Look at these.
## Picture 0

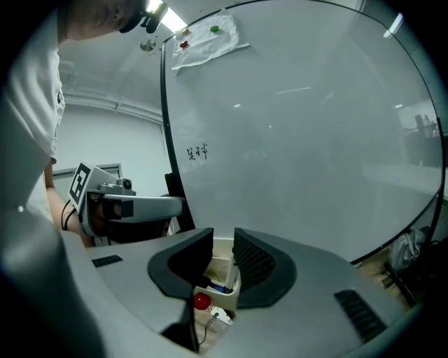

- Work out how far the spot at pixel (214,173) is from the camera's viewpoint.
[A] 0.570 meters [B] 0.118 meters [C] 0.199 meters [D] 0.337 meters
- C
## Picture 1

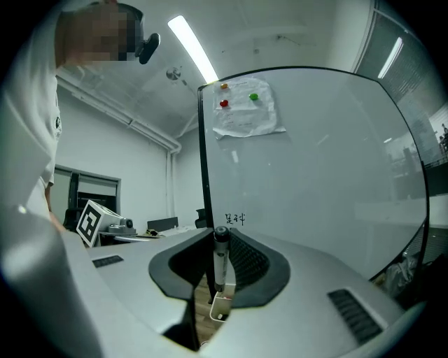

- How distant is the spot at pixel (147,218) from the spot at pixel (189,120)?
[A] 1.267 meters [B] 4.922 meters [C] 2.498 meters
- C
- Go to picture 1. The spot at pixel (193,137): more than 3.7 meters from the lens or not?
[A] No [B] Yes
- A
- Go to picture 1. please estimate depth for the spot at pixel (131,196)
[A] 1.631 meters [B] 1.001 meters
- A
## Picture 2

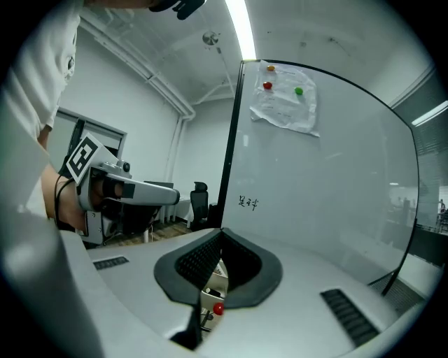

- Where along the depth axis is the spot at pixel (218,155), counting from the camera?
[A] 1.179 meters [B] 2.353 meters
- B
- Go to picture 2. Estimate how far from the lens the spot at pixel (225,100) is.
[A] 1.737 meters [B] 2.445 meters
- B
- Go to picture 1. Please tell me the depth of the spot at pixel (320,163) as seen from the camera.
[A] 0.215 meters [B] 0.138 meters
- A
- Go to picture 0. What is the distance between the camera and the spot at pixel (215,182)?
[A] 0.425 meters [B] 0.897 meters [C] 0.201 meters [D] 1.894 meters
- C
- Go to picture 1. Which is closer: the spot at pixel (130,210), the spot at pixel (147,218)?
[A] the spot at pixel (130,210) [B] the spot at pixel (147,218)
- A
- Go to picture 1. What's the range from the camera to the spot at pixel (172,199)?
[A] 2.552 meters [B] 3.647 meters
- A
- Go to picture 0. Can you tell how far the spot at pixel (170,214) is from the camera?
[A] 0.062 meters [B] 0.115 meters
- B
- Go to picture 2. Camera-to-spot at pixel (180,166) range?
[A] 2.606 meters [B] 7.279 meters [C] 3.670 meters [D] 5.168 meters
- A
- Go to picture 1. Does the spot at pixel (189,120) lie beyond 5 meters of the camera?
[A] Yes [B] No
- B
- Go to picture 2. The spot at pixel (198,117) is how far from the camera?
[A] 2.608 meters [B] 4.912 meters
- A
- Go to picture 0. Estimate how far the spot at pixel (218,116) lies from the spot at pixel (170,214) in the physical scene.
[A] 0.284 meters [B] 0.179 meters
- B
